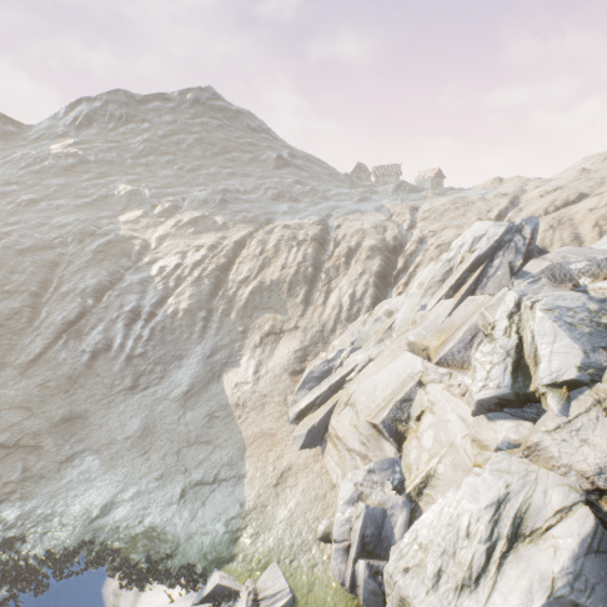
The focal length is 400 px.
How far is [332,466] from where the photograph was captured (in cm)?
1956

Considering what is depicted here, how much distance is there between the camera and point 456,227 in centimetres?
3849

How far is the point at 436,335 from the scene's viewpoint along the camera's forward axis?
20.6 m

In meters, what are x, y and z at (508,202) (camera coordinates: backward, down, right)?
(-42.76, -10.57, 21.78)

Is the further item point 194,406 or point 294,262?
point 294,262

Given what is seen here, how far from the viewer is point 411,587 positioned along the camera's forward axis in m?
11.3

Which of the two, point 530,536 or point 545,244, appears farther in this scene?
point 545,244

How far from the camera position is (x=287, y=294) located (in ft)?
116

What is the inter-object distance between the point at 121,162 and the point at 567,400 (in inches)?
3324

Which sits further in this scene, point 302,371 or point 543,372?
point 302,371

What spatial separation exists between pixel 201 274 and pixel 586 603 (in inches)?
1412

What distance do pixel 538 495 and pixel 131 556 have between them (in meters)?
16.0

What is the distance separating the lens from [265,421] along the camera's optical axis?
78.6ft

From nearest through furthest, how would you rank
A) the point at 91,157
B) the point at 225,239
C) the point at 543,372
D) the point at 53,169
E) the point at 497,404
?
the point at 543,372, the point at 497,404, the point at 225,239, the point at 53,169, the point at 91,157

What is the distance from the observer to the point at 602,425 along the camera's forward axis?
11613 millimetres

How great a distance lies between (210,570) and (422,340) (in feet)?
47.2

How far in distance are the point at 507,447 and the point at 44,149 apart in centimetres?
9566

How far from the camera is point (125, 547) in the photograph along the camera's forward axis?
17.1m

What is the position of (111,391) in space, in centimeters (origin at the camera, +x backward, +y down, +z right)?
(-2776, 621, -1340)

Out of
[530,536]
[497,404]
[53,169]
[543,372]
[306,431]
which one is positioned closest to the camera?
[530,536]

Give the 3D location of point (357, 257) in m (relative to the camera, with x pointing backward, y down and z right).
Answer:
(-37.27, -4.16, 5.04)

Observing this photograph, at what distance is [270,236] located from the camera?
44710mm

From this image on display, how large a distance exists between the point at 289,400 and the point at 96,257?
3010cm
